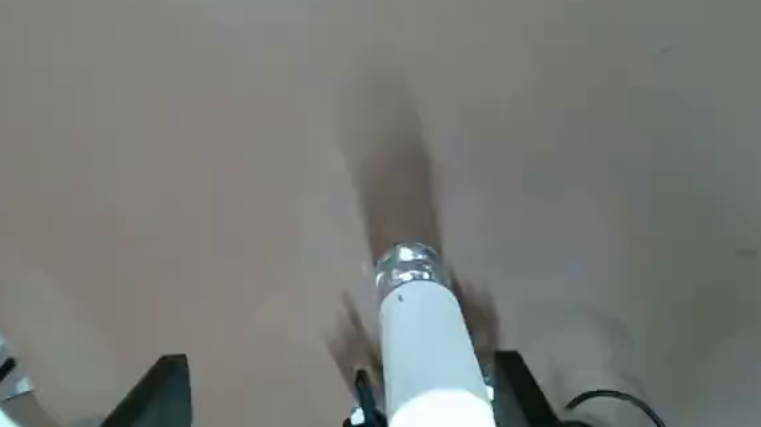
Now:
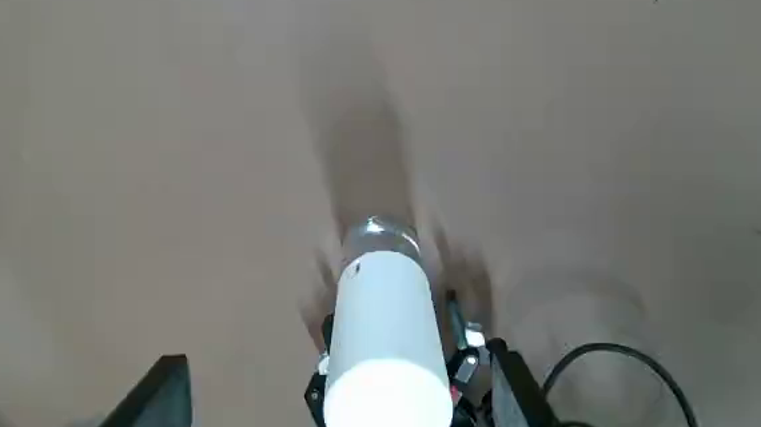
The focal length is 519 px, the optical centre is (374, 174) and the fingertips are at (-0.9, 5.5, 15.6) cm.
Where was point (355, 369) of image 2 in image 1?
[414, 401]
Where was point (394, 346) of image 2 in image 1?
[443, 376]
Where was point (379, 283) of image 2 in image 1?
[421, 313]
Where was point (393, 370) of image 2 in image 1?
[448, 400]
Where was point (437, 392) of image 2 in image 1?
[482, 418]
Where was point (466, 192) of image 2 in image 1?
[486, 228]
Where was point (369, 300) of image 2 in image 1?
[413, 331]
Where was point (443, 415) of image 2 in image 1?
out of view
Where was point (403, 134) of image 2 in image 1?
[432, 164]
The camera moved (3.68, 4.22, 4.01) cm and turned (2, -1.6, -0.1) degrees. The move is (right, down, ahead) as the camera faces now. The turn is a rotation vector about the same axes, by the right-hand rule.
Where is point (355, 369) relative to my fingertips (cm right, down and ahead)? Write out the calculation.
Same point in image 1: (414, 401)
Lens distortion: small
With the camera's turn undone = (414, 401) rotated by (-2, 1.6, 0.1) degrees = (429, 424)
Disparity in x = 429 - 355 = 74 px
Pixels from centre = 429 - 374 = 55 px
Depth = (focal length × move right - pixels from centre × move ahead) / disparity = (519 × 3.68 - 55 × 4.01) / 74 = (1909.92 - 220.55) / 74 = 1689.37 / 74 = 22.8 cm
Right of the camera = (x - centre x) × depth / focal length = (355 - 374) × 22.8 / 519 = -0.8 cm
Down from the camera = (y - centre y) × depth / focal length = (369 - 174) × 22.8 / 519 = 8.6 cm
Offset = (right, down, depth) - fingertips = (-0.8, 8.6, 22.8) - (-0.9, 5.5, 15.6) = (0.1, 3.1, 7.2) cm
Between the fingers? no
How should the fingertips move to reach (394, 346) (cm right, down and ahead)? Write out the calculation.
Same point in image 1: (443, 376)
Lens distortion: small
With the camera's turn undone = (443, 376) rotated by (-2, 1.6, 0.1) degrees = (459, 398)
Disparity in x = 459 - 394 = 65 px
Pixels from centre = 459 - 374 = 85 px
Depth = (focal length × move right - pixels from centre × move ahead) / disparity = (519 × 3.68 - 85 × 4.01) / 65 = (1909.92 - 340.85) / 65 = 1569.07 / 65 = 24.1 cm
Right of the camera = (x - centre x) × depth / focal length = (394 - 374) × 24.1 / 519 = 0.9 cm
Down from the camera = (y - centre y) × depth / focal length = (346 - 174) × 24.1 / 519 = 8.0 cm
Offset = (right, down, depth) - fingertips = (0.9, 8.0, 24.1) - (-0.9, 5.5, 15.6) = (1.8, 2.5, 8.5) cm
Between the fingers? no
